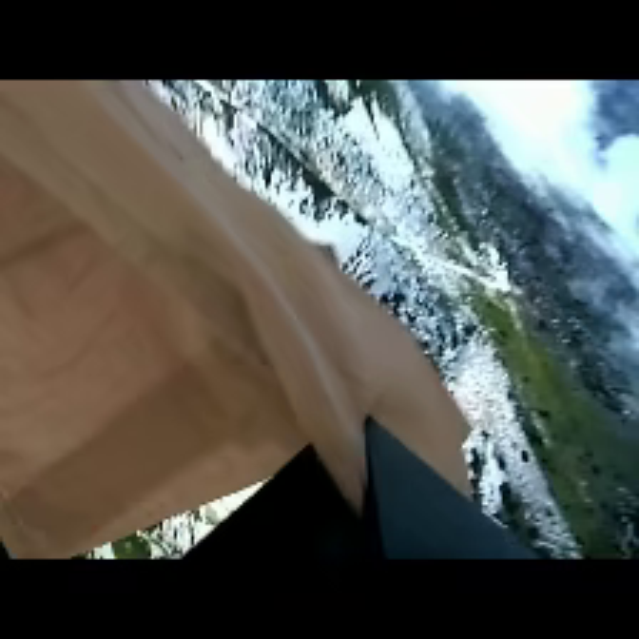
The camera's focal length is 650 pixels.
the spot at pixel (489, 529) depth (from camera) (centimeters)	10.9
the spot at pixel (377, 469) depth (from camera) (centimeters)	13.2
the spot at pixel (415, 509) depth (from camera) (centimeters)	11.4
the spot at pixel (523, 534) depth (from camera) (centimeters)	34.9
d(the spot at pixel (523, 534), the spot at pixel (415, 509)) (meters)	0.267
